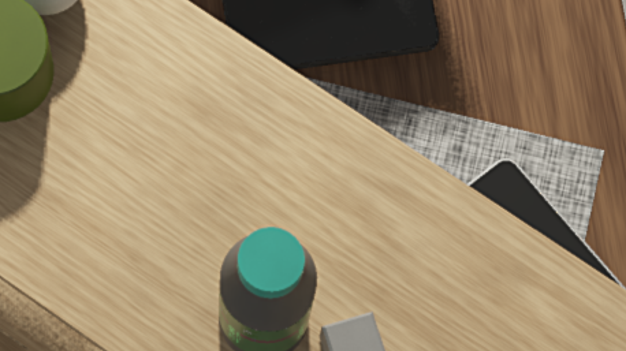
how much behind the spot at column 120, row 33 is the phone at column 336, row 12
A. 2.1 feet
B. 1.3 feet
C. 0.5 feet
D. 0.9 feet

B. 1.3 feet

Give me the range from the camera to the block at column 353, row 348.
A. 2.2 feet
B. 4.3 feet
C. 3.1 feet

C. 3.1 feet

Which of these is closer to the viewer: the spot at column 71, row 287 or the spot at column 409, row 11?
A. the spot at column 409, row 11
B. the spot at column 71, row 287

B. the spot at column 71, row 287

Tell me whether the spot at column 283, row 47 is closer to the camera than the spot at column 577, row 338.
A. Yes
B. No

B. No

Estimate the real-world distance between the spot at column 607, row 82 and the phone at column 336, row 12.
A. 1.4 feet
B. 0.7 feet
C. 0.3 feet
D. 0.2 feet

B. 0.7 feet

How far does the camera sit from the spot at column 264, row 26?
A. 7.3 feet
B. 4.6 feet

B. 4.6 feet

